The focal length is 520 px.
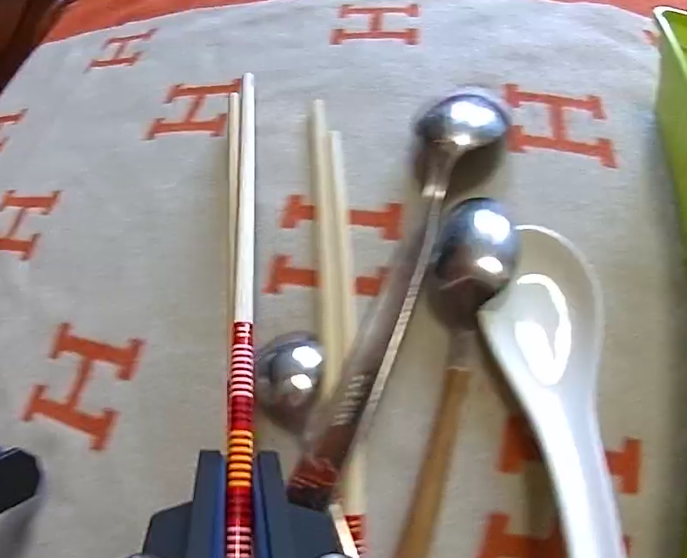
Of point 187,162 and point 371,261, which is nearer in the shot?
point 371,261

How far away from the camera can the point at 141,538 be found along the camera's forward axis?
0.144 meters

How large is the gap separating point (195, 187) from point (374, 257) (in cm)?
8.9

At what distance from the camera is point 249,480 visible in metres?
0.110

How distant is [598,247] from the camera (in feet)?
0.563

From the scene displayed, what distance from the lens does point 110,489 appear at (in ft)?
0.507

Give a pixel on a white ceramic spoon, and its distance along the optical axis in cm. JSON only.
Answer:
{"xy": [549, 358], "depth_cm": 14.8}

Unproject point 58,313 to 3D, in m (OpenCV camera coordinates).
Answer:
(-0.122, 0.013, 0.199)

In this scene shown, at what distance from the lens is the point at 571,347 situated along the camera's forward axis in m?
0.148

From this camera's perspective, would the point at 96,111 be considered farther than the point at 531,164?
Yes

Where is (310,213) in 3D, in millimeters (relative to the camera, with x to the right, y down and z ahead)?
(-12, -25, 201)

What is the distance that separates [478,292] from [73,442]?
0.151 meters

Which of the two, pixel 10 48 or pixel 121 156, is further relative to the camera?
pixel 10 48

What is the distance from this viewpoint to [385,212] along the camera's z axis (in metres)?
0.195

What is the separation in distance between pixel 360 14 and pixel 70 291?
215 mm

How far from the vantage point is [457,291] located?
0.162 metres

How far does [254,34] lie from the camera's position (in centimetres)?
27.9

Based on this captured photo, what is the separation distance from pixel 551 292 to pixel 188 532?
12.9 centimetres
